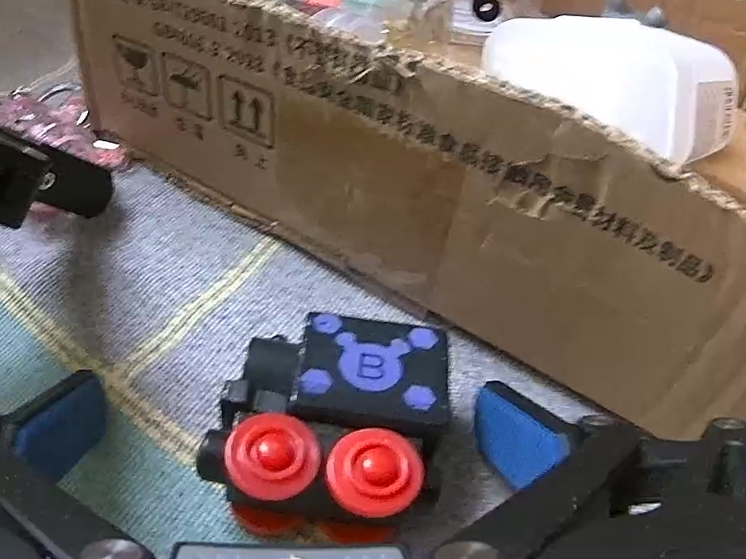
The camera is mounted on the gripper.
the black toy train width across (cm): 4.8
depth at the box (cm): 11.4
